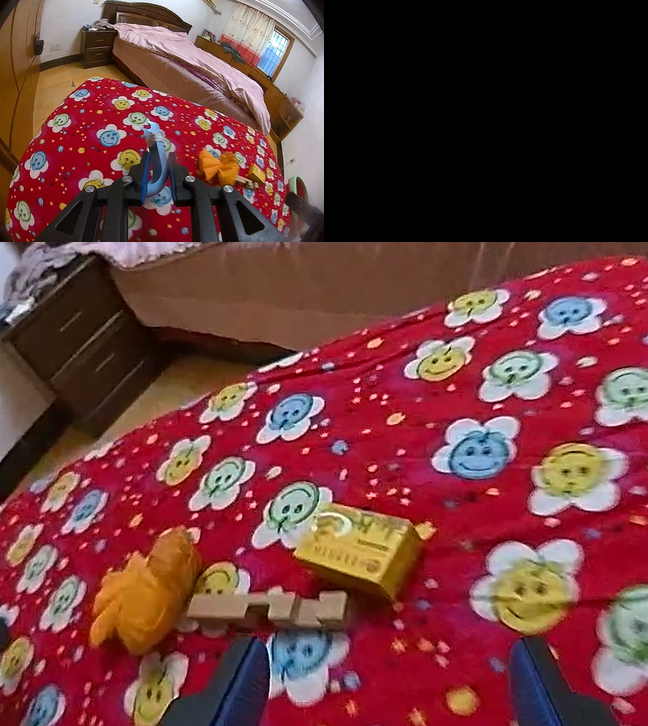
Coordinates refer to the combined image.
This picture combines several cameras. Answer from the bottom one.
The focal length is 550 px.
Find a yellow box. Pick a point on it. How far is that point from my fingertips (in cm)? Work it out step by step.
Where the fingertips would meet: pixel (399, 656), depth ≈ 12.9 cm
Yellow box: pixel (358, 556), depth ≈ 19.4 cm
Forward = object depth - fingertip depth = 19.4 - 12.9 = 6.5 cm
Right of the fingertips ≈ -1.4 cm
Down from the fingertips ≈ -1.9 cm
Straight-line distance = sqrt(forward^2 + right^2 + down^2) = sqrt(6.5^2 + (-1.4)^2 + (-1.9)^2) = 6.9 cm
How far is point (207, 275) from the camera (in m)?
1.196
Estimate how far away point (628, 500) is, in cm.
18.3
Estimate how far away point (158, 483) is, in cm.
30.8
